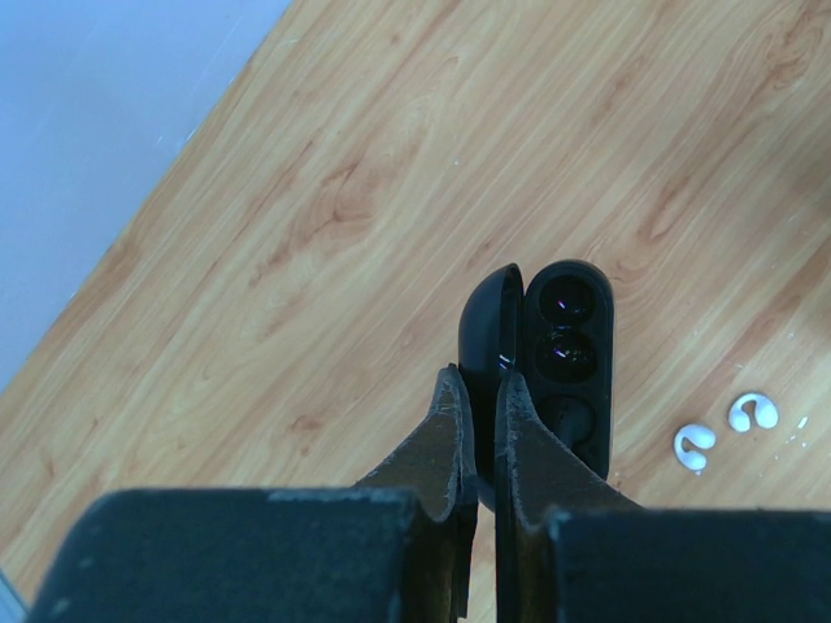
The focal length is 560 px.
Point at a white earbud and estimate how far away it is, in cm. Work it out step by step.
Position in the image: (695, 434)
Opposite edges: (685, 465), (700, 424)
Size in the image = √((700 - 685)² + (465 - 424)²) = 44 px
Actual size ≈ 2.7 cm
Distance = focal length × actual size / size in the image = 560 × 2.7 / 44 = 34.4 cm
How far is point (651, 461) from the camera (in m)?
0.364
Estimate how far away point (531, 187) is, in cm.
39.6
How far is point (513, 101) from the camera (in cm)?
40.4
